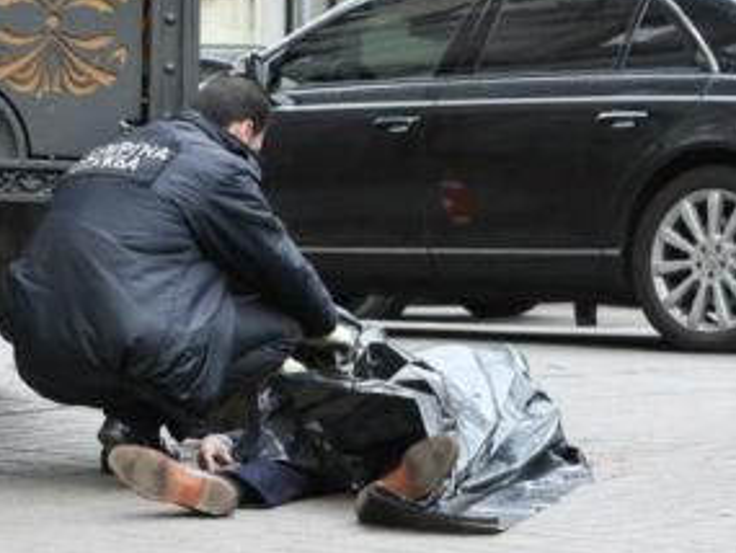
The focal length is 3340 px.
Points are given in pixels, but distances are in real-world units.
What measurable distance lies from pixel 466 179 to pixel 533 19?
818 millimetres

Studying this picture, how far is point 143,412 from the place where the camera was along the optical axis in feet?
31.1

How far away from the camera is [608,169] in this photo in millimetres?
14533

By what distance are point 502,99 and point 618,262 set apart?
953mm

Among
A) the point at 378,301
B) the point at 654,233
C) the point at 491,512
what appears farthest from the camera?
the point at 378,301

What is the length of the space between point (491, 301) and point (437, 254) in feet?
2.58

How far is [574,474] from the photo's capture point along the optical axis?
9.37 m

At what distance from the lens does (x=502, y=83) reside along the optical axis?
15.0 m

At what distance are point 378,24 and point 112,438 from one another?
20.1 ft

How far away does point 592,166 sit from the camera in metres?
14.6

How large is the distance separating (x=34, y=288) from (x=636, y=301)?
564 centimetres

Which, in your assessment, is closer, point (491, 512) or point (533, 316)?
point (491, 512)

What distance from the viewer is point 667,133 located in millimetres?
14315

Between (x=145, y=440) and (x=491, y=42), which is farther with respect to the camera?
(x=491, y=42)

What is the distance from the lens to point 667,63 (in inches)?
572

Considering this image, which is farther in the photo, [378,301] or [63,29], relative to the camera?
[378,301]

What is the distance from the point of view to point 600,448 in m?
10.3

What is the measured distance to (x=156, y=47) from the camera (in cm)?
1014

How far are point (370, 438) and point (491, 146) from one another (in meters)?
5.97

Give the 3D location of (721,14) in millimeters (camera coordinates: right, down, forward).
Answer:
(1528, -1133, 14398)

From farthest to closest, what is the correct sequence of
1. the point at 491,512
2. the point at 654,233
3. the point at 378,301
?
the point at 378,301
the point at 654,233
the point at 491,512

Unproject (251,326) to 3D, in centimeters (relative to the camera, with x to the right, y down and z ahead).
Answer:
(-33, 14, 947)

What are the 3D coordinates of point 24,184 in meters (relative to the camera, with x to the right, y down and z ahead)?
(-1.01, -0.27, 9.90)
